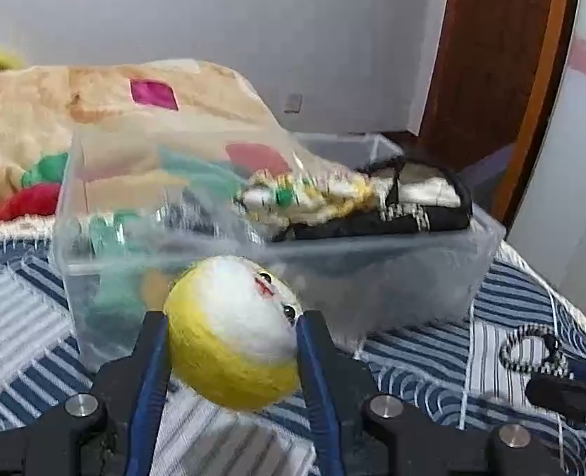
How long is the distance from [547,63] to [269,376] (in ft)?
4.422

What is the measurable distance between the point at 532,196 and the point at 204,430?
1378mm

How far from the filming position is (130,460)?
0.065 metres

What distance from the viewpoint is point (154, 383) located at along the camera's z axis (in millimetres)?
88

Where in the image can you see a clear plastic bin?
(412, 268)

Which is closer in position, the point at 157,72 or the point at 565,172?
the point at 157,72

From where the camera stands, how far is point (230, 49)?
157.3 centimetres

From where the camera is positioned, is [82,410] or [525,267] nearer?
[82,410]

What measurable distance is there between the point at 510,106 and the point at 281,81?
3.518 feet

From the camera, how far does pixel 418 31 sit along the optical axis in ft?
6.736

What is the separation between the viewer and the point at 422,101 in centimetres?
226.0

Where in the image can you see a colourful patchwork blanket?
(10, 141)

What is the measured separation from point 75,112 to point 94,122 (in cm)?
4.7

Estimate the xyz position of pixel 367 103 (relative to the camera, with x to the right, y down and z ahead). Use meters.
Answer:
(0.395, -0.683, 2.136)

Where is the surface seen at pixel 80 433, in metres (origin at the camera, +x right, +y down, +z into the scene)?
(-0.036, 0.036, 0.065)

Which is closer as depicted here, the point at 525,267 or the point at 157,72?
the point at 525,267

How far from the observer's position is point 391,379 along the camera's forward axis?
234mm

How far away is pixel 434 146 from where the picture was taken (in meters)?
2.257

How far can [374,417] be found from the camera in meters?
0.075
